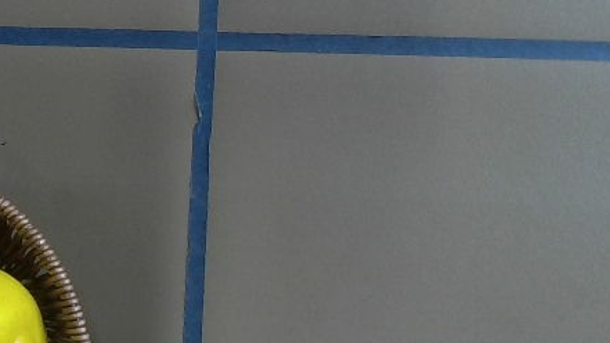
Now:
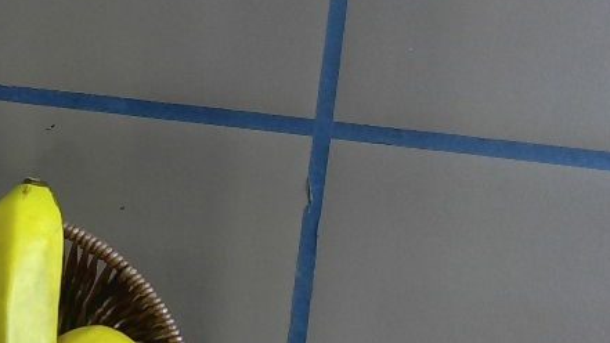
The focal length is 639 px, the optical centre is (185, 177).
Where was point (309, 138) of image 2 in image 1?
[193, 53]
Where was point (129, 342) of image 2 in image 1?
[5, 277]
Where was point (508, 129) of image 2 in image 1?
[398, 24]
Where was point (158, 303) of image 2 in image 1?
[34, 234]
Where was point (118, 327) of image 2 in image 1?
[5, 267]
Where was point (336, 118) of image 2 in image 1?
[220, 28]
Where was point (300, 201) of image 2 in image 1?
[189, 119]
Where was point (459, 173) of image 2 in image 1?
[351, 75]
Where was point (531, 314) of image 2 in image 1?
[435, 216]
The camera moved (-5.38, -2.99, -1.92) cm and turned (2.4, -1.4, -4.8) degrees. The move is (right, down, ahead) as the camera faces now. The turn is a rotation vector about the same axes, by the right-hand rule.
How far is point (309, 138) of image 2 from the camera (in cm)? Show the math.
Same point in image 1: (193, 53)
Lens distortion: small
Corrected for the turn = (193, 53) rotated by (-2.4, 1.4, 4.8) degrees = (218, 82)
Disparity in x = 218 − 309 = -91 px
Pixels from centre = 218 − 185 = 33 px
Depth = (focal length × move right − pixels from centre × move ahead) ÷ disparity = (639 × (-5.38) − 33 × (-1.92)) ÷ (-91) = (-3437.82 − (-63.36)) ÷ (-91) = -3374.46 ÷ (-91) = 37.1 cm
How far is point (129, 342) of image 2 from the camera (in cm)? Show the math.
Same point in image 1: (5, 277)
Lens distortion: small
Corrected for the turn = (5, 277) rotated by (-2.4, 1.4, 4.8) degrees = (12, 289)
Disparity in x = 12 − 129 = -117 px
Pixels from centre = 12 − 185 = -173 px
Depth = (focal length × move right − pixels from centre × move ahead) ÷ disparity = (639 × (-5.38) − (-173) × (-1.92)) ÷ (-117) = (-3437.82 − 332.16) ÷ (-117) = -3769.98 ÷ (-117) = 32.2 cm
